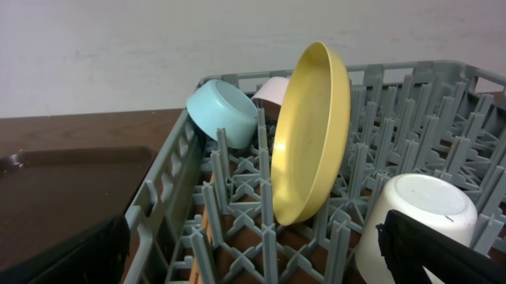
- left/right shift for the yellow plate located at (313, 121): 2.8 inches to the right
